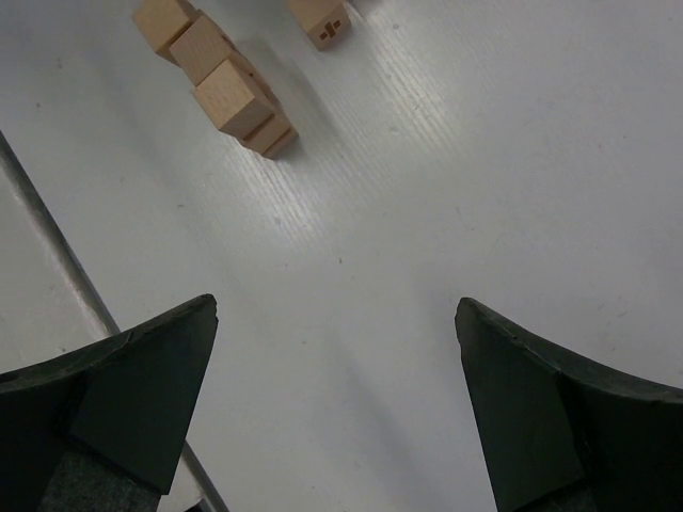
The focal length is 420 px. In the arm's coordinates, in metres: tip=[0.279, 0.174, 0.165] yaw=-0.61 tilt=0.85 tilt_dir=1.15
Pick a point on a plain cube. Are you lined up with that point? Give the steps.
Plain cube: at (231, 98)
Going straight down, the gripper lands at: (391, 269)
Error right in the image ≈ -0.082 m
Error up in the image ≈ 0.102 m
Image right, in the arm's axes = (cos(yaw), sin(yaw)) = (cos(-0.61), sin(-0.61)) = (0.820, -0.573)
Image up, in the arm's axes = (-sin(yaw), cos(yaw)) = (0.573, 0.820)
Move = error right × image right + error up × image up = -0.082 × (0.820, -0.573) + 0.102 × (0.573, 0.820) = (-0.009, 0.131) m
Target = tip + move = (0.279, 0.174) + (-0.009, 0.131) = (0.270, 0.305) m
Length of the move = √((-0.009)² + 0.131²) = 0.131 m
Lined up (within 0.02 m)? 0.131 ≥ 0.02, so no
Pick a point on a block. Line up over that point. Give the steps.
Block: at (323, 18)
Going straight down, the gripper lands at: (391, 269)
Error right in the image ≈ -0.040 m
Error up in the image ≈ 0.164 m
Image right, in the arm's axes = (cos(yaw), sin(yaw)) = (cos(-0.61), sin(-0.61)) = (0.820, -0.573)
Image up, in the arm's axes = (-sin(yaw), cos(yaw)) = (0.573, 0.820)
Move = error right × image right + error up × image up = -0.040 × (0.820, -0.573) + 0.164 × (0.573, 0.820) = (0.061, 0.157) m
Target = tip + move = (0.279, 0.174) + (0.061, 0.157) = (0.340, 0.331) m
Length of the move = √(0.061² + 0.157²) = 0.168 m
Lined up before the move (within 0.02 m)? 0.168 ≥ 0.02, so no
